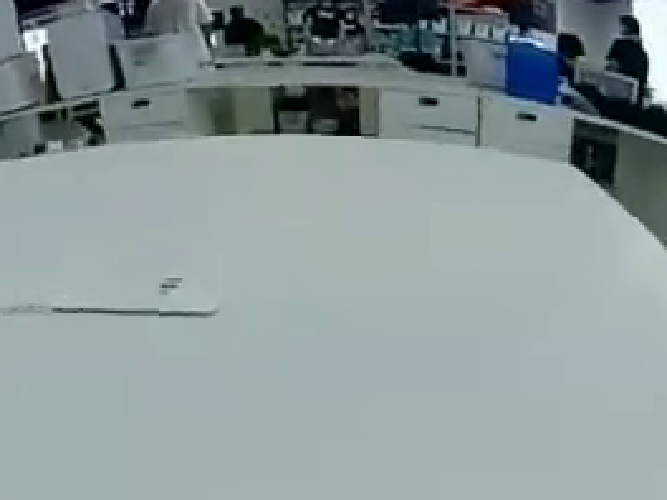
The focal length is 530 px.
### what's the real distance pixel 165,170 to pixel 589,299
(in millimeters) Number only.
551

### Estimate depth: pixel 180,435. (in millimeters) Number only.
230

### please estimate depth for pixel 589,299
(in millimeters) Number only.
402

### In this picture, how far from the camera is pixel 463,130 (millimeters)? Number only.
2096

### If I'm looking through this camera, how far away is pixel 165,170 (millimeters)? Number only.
712

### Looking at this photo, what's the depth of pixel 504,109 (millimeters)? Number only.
2056

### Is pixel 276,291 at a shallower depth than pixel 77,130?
Yep.

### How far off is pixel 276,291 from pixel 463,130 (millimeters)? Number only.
1896

